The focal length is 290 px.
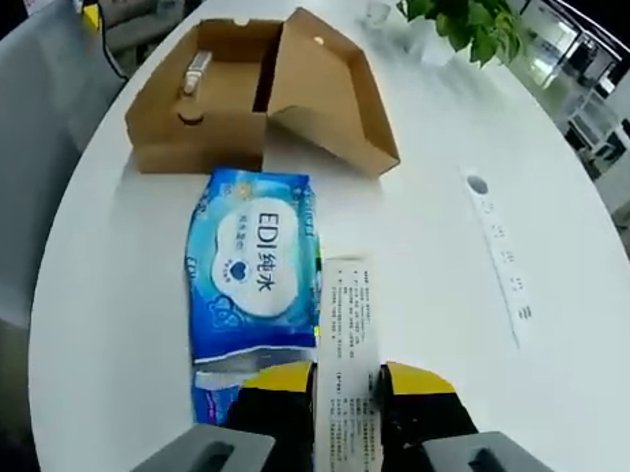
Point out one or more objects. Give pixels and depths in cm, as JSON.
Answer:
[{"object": "narrow white printed carton", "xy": [347, 342], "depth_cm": 12.4}, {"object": "white power strip", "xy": [500, 253], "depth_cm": 34.0}, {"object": "plant", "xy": [459, 2], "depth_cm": 41.5}, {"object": "shoe box", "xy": [261, 90], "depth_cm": 40.6}, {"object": "blue wipes pack", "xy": [252, 267], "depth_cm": 23.9}]

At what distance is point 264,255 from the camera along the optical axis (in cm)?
24.6

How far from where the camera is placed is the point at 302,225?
263 mm

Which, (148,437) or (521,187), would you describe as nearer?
(148,437)

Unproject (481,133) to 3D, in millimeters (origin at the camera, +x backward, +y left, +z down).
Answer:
(-488, -334, -210)

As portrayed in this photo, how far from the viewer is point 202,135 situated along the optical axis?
0.866ft

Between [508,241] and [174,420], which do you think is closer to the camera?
[174,420]

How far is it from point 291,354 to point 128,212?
234 millimetres

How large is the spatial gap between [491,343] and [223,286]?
0.29 meters

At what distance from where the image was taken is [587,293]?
0.34 m

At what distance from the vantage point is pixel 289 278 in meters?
0.24

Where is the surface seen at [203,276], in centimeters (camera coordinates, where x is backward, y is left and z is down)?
(-23.0, 9.5, 3.5)

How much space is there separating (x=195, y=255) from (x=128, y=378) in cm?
13.6

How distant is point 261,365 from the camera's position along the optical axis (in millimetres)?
191

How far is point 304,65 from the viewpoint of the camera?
353mm

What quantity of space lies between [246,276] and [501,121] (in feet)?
2.20

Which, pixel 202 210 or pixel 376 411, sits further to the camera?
pixel 202 210

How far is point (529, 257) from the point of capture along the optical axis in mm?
349
